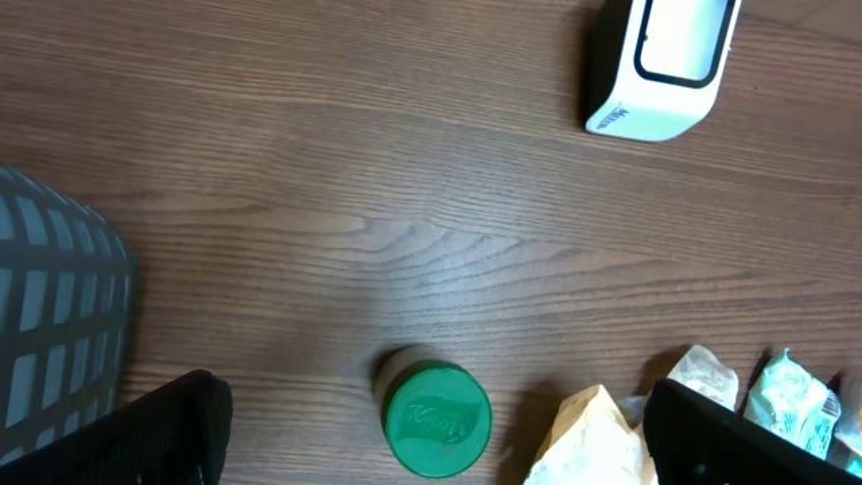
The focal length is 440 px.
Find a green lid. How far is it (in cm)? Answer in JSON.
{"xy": [438, 411], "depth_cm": 25.9}
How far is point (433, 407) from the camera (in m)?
0.258
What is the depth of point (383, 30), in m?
0.360
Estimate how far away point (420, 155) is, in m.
0.357
